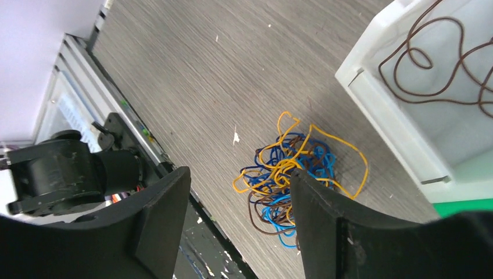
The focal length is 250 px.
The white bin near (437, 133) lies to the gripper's right.
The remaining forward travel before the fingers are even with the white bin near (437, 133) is 5 cm.
